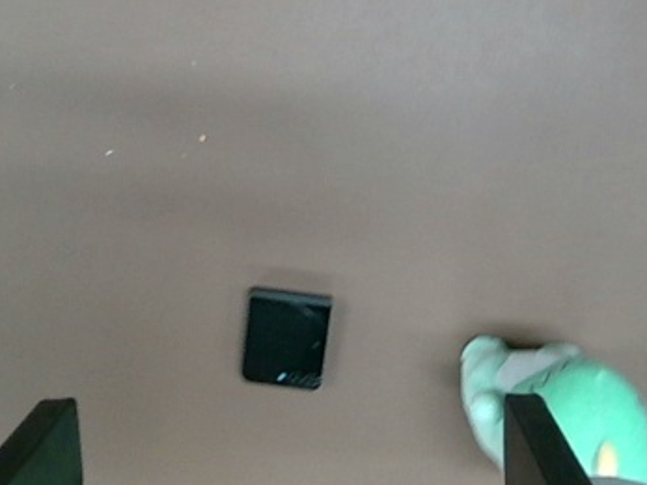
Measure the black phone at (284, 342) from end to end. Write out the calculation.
Actual span ≈ 8.5 cm
Edges: (279, 385), (291, 291)
Apparent span = √((291 - 279)² + (385 - 291)²) = 95 px
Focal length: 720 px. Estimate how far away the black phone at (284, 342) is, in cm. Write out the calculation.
Depth = focal length × actual span / apparent span = 720 × 8.5 / 95 = 64.4 cm
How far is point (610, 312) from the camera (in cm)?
63.3
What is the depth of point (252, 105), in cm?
61.3
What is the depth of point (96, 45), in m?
0.607
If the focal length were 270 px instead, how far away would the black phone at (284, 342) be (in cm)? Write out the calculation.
Depth = focal length × actual span / apparent span = 270 × 8.5 / 95 = 24.2 cm
